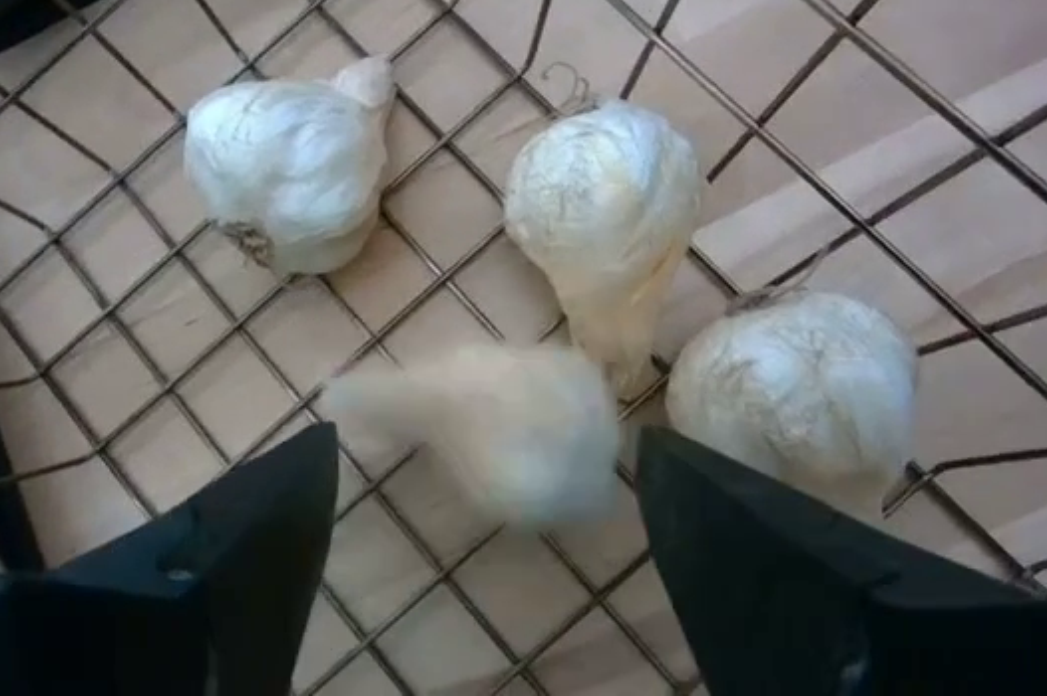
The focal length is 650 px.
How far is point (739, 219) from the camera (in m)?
0.167
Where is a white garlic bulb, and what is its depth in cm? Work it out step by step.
Position in the image: (287, 136)
Opposite edges: (280, 81), (318, 272)
Apparent size = √((318 − 280)² + (272 − 81)²) = 195 px
Real size ≈ 4.5 cm
Distance = focal length × real size / apparent size = 650 × 4.5 / 195 = 15.0 cm
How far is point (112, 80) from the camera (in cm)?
19.7
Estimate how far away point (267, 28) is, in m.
0.193
